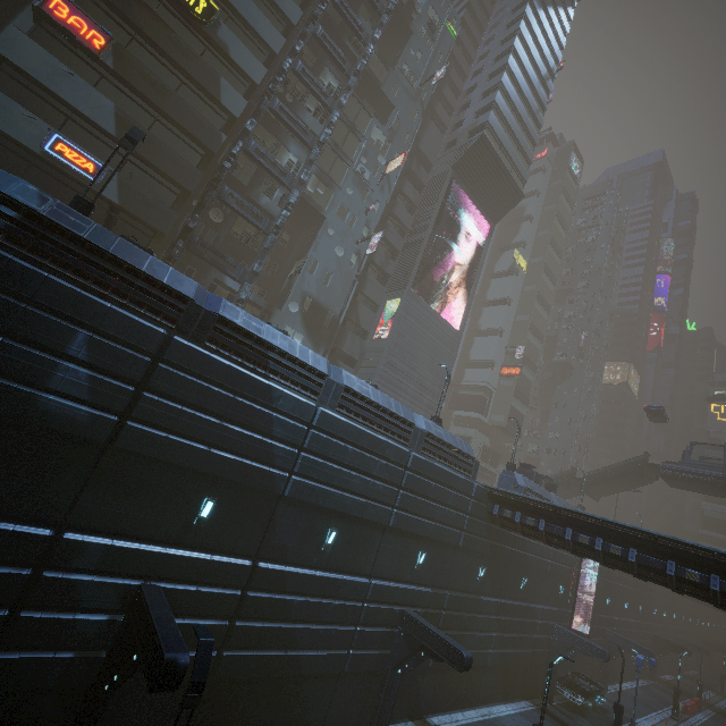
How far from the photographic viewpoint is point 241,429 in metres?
12.6

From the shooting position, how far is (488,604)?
22.1 metres

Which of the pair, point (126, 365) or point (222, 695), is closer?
point (126, 365)

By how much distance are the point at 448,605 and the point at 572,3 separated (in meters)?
75.2

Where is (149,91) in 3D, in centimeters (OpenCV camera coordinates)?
(-1140, -1449, 1936)

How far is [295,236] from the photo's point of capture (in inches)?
1308

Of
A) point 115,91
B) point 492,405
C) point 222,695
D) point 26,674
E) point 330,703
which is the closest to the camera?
point 26,674

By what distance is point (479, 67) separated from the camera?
44250 mm

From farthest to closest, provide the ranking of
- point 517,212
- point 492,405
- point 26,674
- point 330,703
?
point 517,212 > point 492,405 > point 330,703 > point 26,674

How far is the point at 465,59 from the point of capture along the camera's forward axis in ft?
150

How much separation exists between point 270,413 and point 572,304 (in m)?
75.1

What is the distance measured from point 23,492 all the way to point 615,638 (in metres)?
45.9

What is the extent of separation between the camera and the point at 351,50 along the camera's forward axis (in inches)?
1252

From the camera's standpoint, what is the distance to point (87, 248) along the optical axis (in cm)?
1037

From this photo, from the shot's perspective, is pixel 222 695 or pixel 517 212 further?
pixel 517 212

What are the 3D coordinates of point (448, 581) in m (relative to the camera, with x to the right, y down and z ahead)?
(4.73, 12.05, 20.03)

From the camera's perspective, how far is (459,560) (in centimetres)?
2069

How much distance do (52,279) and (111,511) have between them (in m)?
6.56

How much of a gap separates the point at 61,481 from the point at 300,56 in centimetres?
3333

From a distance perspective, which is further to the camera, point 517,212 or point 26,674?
point 517,212

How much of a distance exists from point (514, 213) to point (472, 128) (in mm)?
35948

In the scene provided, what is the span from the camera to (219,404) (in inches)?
478

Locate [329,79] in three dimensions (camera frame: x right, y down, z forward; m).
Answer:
(-2.80, -23.71, 30.41)
